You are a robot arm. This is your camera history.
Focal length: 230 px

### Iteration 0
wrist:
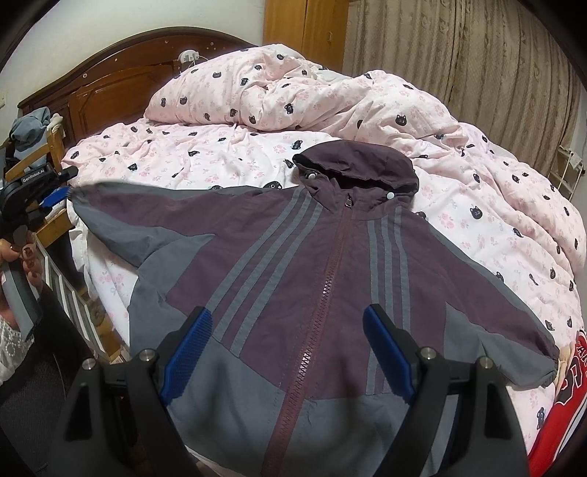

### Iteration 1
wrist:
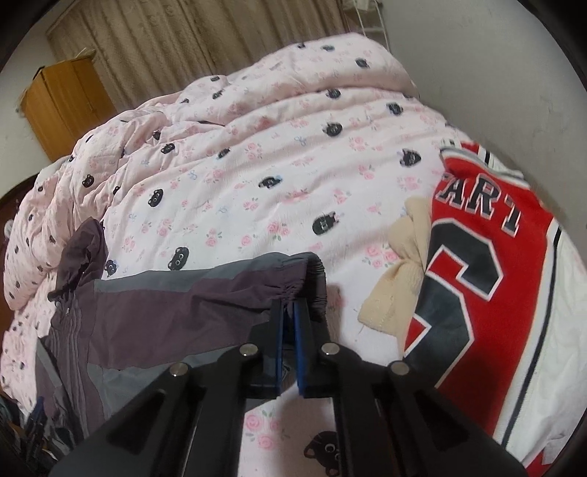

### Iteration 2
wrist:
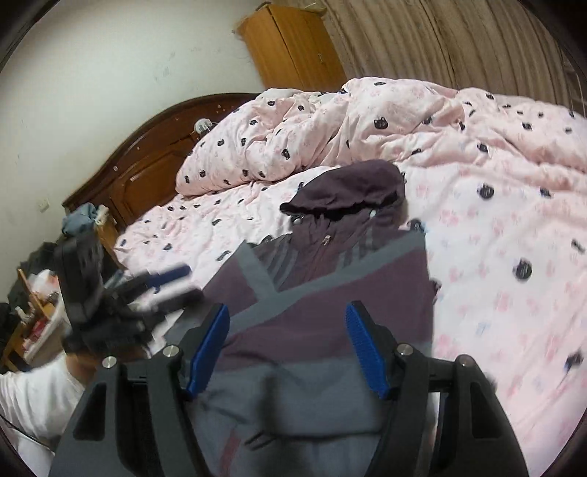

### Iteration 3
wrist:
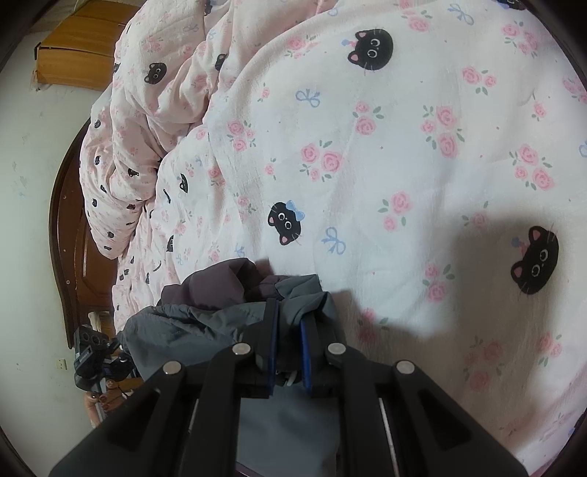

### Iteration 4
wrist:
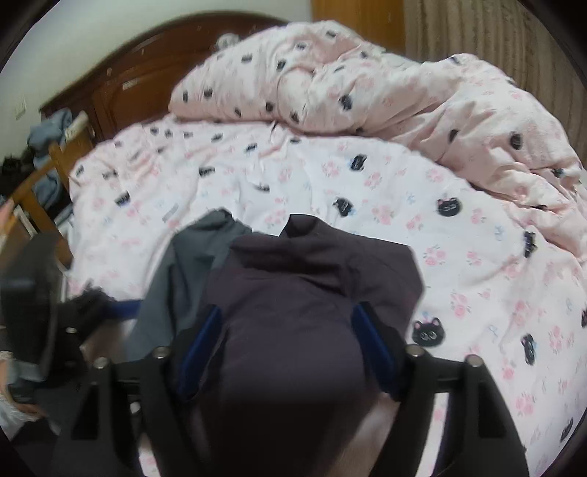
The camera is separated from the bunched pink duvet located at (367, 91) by 11.8 in.
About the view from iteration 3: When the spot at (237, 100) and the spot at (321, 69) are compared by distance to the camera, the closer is the spot at (321, 69).
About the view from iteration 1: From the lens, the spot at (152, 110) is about 20.1 in away.
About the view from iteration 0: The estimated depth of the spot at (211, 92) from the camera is 22.9 in.
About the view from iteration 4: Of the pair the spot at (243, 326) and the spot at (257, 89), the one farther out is the spot at (257, 89).
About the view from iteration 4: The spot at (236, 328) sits 4.8 in from the camera.
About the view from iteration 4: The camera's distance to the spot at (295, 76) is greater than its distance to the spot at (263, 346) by 10.8 in.
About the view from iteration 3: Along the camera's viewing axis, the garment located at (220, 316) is 5.6 in out.
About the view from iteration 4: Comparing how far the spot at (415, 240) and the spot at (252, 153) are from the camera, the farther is the spot at (252, 153).
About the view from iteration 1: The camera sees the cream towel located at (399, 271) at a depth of 5.7 in.
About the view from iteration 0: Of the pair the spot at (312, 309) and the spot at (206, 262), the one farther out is the spot at (206, 262).
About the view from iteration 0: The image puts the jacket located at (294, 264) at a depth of 8.6 in.
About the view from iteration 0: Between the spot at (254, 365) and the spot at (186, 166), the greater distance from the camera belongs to the spot at (186, 166).
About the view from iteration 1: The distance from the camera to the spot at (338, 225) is 7.9 in.
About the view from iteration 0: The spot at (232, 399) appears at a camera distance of 5.4 in.
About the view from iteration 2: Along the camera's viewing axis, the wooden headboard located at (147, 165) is 46.6 in out.
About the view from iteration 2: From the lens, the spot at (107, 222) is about 37.1 in away.
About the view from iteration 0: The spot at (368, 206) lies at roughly 12.3 in from the camera.
